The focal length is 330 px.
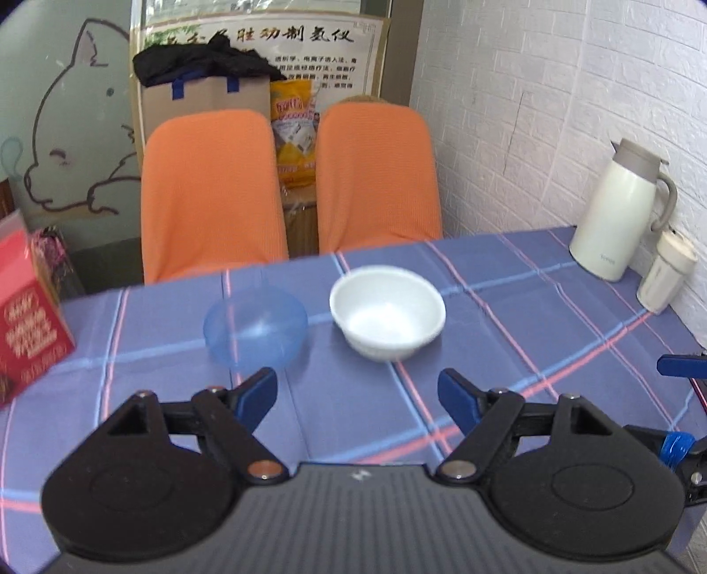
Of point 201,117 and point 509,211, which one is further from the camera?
point 509,211

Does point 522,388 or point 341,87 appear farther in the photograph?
point 341,87

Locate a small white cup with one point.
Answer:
[667,274]

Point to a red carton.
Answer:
[27, 318]

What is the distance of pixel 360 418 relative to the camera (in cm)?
26.7

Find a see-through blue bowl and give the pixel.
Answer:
(255, 326)

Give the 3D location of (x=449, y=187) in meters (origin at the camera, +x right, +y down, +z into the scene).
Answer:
(0.287, -0.362, 1.067)

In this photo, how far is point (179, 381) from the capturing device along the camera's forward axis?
268 millimetres

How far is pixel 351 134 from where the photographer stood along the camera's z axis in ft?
2.55

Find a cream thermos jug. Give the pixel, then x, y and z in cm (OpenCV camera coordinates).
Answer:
(619, 212), at (42.5, -13.6, 41.9)

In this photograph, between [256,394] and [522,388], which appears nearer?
[256,394]

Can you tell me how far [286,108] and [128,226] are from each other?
0.80m

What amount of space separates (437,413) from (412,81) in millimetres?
1275

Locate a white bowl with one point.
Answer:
(388, 314)

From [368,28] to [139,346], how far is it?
1221 millimetres

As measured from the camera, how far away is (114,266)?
111.4cm

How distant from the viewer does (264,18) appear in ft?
2.56

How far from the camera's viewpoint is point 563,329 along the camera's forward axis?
374mm

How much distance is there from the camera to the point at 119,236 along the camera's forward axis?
1.08 metres

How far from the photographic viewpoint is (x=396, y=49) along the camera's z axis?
1002 millimetres

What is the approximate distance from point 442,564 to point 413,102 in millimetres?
1379

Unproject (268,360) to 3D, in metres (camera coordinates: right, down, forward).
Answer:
(-0.091, 0.063, 0.298)
